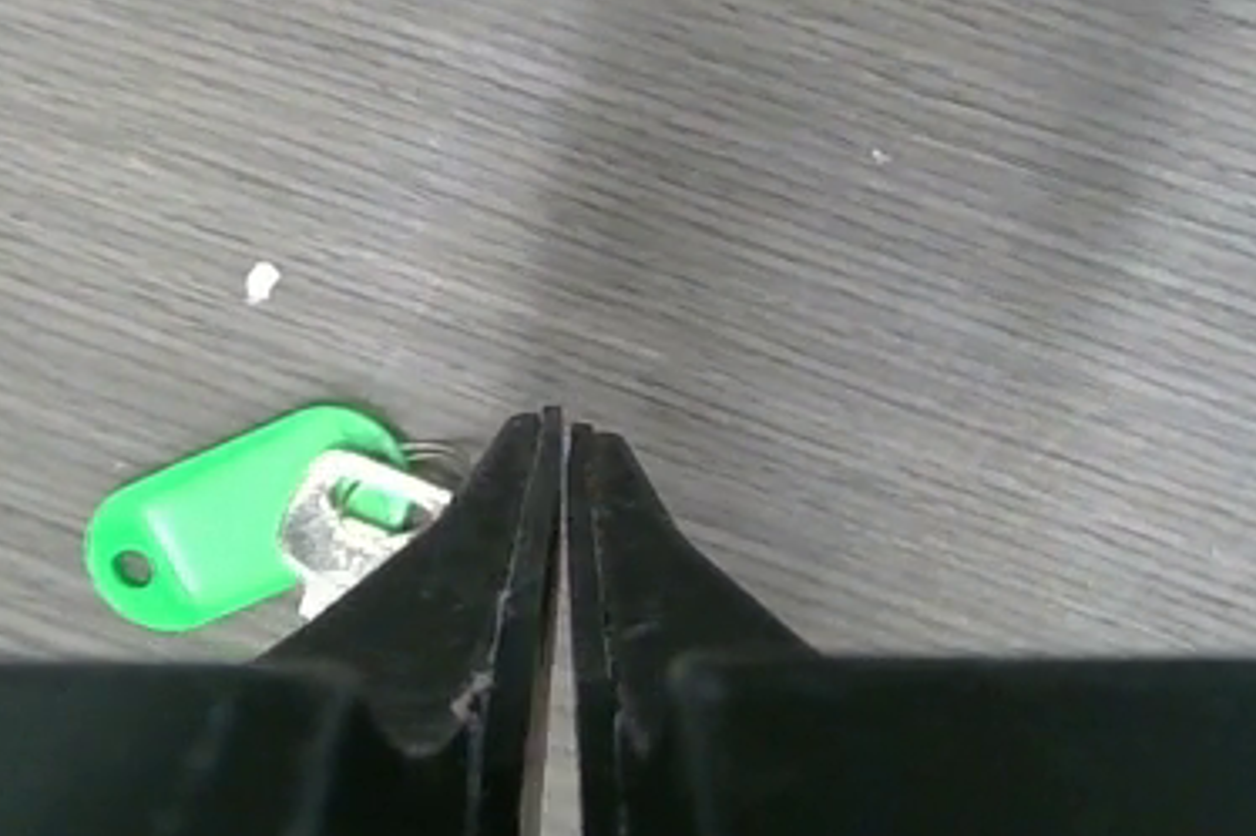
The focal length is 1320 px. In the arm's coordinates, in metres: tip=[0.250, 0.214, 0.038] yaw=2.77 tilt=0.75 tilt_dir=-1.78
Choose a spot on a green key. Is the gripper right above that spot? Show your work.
Green key: at (216, 518)
Going straight down, the gripper lands at: (557, 459)
Error right in the picture: about -0.050 m
Error up in the picture: about -0.015 m
Picture right, in the arm's axes = (cos(yaw), sin(yaw)) = (cos(2.77), sin(2.77)) = (-0.932, 0.363)
Picture up, in the arm's axes = (-sin(yaw), cos(yaw)) = (-0.363, -0.932)
Move = error right * picture right + error up * picture up = -0.050 * (-0.932, 0.363) + (-0.015) * (-0.363, -0.932) = (0.052, -0.004) m
New position = tip + move = (0.250, 0.214) + (0.052, -0.004) = (0.302, 0.210) m
Length of the move = sqrt(0.052^2 + (-0.004)^2) = 0.052 m
Lined up (within 0.02 m)? 0.052 >= 0.02, so no
